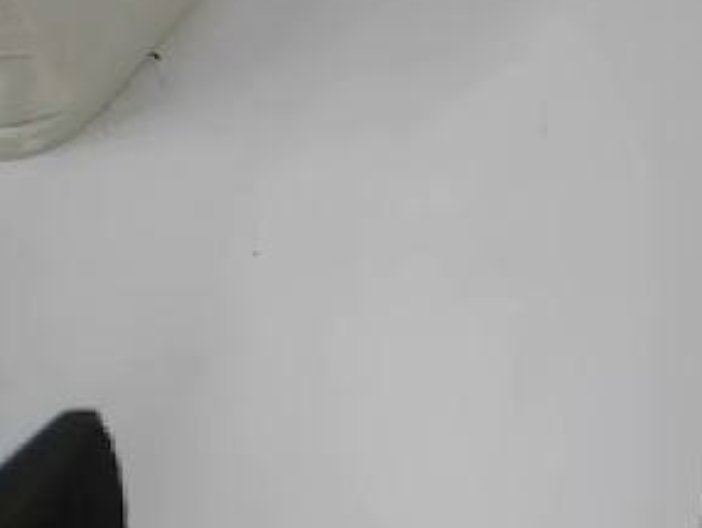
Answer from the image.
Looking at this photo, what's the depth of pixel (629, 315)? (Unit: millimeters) 345
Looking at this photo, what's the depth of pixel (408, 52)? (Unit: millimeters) 400
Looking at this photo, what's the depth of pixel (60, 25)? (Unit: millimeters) 351
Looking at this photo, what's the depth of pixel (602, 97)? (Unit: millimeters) 390
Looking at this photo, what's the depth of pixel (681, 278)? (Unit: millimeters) 352
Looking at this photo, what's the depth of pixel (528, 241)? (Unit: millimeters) 358
